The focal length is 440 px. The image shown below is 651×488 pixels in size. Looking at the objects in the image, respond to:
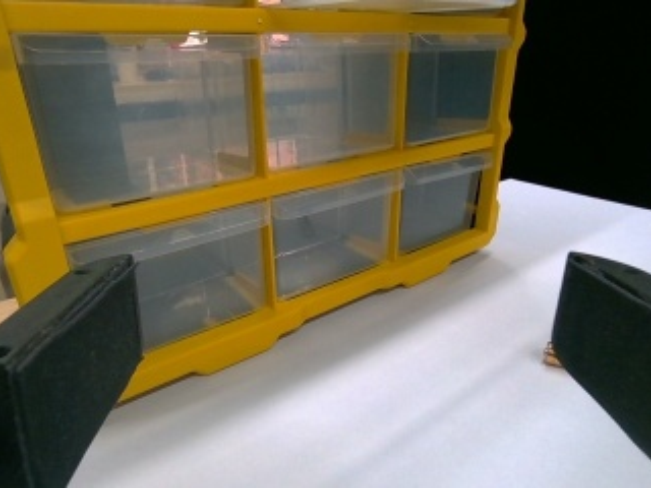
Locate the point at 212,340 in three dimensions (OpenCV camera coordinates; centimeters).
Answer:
(-7.3, 6.2, 27.8)

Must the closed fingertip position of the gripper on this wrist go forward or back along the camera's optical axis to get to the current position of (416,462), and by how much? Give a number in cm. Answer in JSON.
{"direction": "forward", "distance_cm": 11.1}

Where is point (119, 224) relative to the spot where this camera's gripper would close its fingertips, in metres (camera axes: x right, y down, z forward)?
(-0.109, -0.016, 0.106)

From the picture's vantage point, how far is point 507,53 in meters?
0.384

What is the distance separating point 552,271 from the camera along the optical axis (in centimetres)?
42.2

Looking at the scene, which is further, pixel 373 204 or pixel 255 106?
pixel 373 204

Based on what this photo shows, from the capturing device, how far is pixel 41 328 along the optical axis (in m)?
0.062

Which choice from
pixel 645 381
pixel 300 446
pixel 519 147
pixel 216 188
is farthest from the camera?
pixel 519 147

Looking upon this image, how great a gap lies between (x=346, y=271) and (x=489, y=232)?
0.170 m

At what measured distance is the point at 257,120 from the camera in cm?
25.9

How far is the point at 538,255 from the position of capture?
1.499ft

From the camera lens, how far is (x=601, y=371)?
3.28 inches

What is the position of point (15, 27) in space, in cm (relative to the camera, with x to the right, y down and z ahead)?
(-12.6, -8.8, 16.9)

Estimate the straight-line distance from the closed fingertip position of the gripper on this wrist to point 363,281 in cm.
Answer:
24.8

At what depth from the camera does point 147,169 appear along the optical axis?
22.8 centimetres

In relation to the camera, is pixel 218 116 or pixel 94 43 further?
pixel 218 116

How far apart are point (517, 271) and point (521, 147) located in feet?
2.641

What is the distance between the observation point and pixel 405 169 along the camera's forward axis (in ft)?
1.147

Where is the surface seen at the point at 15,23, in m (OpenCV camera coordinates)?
(-0.126, -0.089, 0.168)

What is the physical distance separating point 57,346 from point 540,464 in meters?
0.238

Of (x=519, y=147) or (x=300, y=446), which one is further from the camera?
(x=519, y=147)

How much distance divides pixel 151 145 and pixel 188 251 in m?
0.066

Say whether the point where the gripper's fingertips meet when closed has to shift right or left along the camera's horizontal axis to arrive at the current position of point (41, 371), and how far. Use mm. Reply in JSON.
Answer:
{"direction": "left", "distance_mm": 43}

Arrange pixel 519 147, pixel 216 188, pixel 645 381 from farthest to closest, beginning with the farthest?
pixel 519 147 → pixel 216 188 → pixel 645 381

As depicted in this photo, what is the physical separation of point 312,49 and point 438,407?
22.4 cm

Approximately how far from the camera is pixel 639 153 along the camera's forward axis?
96.0 cm

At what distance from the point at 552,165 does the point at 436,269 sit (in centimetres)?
83.3
